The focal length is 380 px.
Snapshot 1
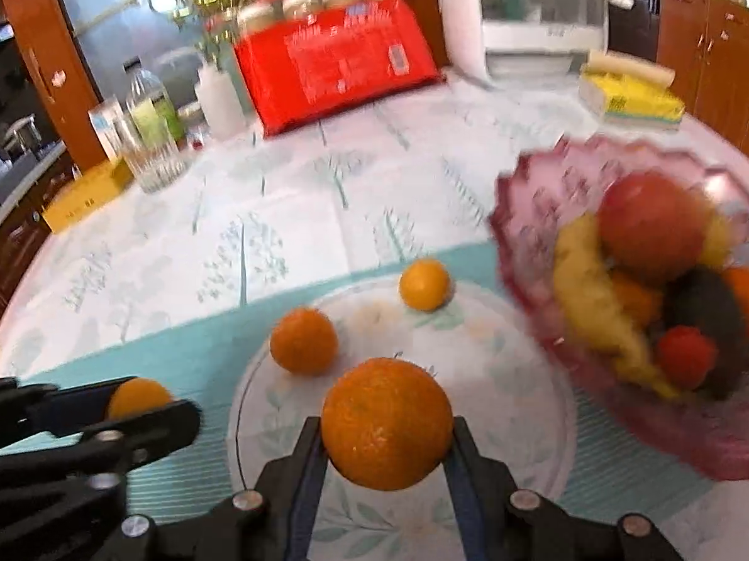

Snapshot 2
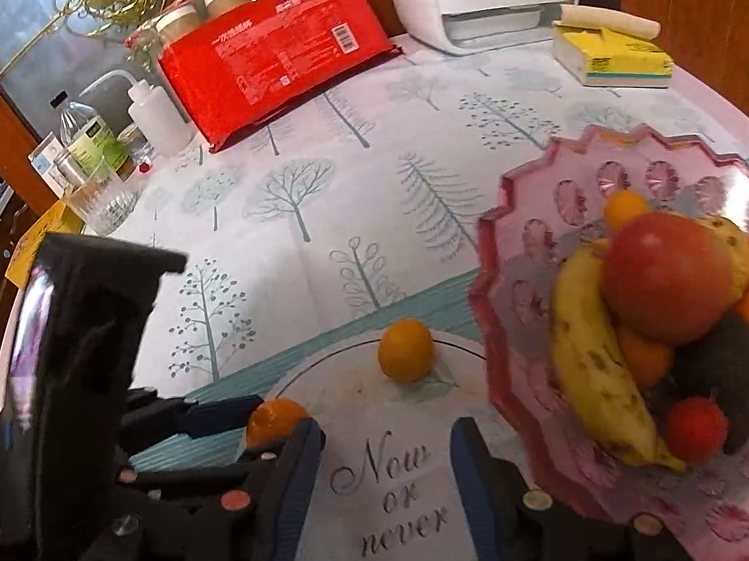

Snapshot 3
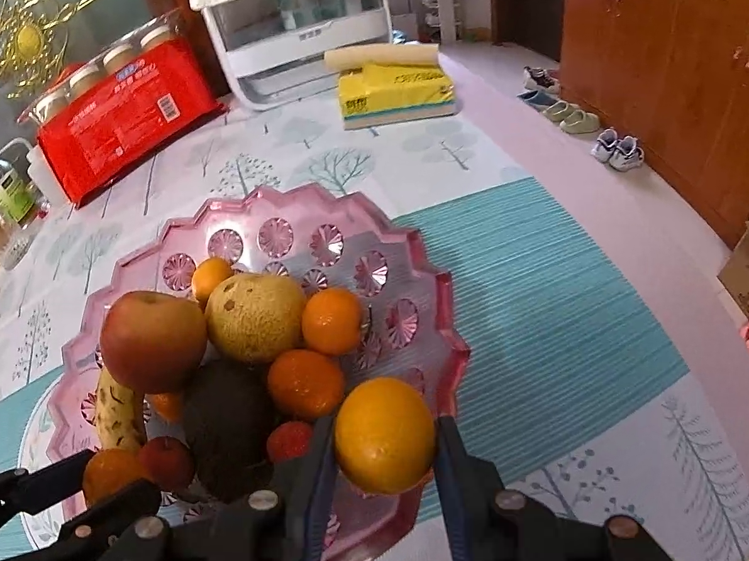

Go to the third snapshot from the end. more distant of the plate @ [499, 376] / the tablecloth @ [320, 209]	tablecloth
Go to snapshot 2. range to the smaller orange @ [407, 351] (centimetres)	20.8
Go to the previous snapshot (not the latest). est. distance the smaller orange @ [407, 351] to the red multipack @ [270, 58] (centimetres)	40.2
